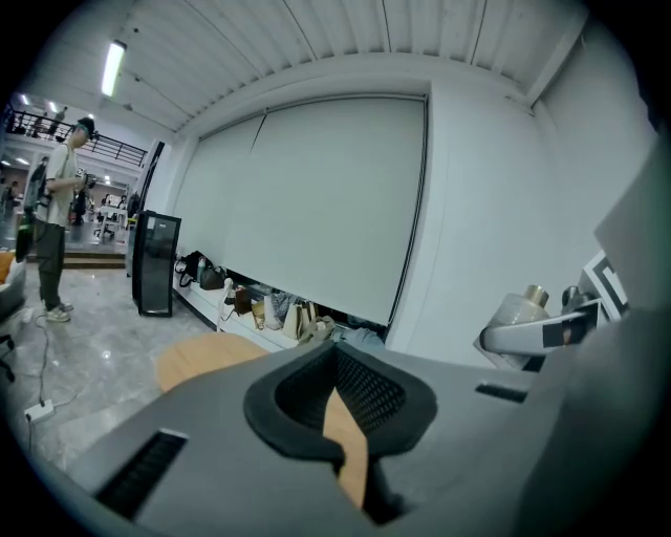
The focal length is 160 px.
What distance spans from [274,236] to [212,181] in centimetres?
144.8

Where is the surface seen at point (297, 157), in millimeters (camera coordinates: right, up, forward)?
(-350, 993, 1269)

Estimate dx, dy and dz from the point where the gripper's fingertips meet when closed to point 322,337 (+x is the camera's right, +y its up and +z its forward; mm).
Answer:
(-89, -393, 823)

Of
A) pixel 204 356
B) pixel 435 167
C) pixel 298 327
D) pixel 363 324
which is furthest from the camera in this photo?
pixel 363 324

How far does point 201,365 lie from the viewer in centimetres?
48.0

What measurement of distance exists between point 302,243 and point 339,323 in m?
0.76

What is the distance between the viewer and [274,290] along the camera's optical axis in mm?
1433

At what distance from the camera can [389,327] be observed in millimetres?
1057

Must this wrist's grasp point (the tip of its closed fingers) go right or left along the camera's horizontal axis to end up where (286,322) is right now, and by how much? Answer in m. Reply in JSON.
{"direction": "left", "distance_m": 0.345}

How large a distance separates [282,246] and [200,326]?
1.26m

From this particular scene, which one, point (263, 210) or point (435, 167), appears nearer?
point (435, 167)

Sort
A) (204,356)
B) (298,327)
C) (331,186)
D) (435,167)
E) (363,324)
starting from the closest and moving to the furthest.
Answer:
(204,356) → (435,167) → (298,327) → (331,186) → (363,324)

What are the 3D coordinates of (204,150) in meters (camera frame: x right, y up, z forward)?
(-2.154, 1.908, 1.814)

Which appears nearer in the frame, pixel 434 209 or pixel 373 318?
pixel 434 209

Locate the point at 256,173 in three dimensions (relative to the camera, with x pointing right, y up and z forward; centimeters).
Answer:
(-81.8, 95.6, 140.5)

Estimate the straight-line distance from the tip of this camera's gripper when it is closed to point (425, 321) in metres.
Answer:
0.86

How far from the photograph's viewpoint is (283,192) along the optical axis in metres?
1.30

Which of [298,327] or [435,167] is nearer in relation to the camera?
[435,167]

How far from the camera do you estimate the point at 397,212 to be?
1030 millimetres

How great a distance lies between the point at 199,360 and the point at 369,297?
1028mm

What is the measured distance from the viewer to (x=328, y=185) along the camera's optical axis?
1.18 m

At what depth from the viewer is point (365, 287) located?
1088 mm

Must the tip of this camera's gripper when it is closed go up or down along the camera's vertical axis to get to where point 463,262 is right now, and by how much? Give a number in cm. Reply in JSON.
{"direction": "up", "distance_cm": 6.9}

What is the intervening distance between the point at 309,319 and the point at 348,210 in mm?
865

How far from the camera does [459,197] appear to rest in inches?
28.64

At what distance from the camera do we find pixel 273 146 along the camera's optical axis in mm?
1361

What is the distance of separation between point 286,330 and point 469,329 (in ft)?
3.76
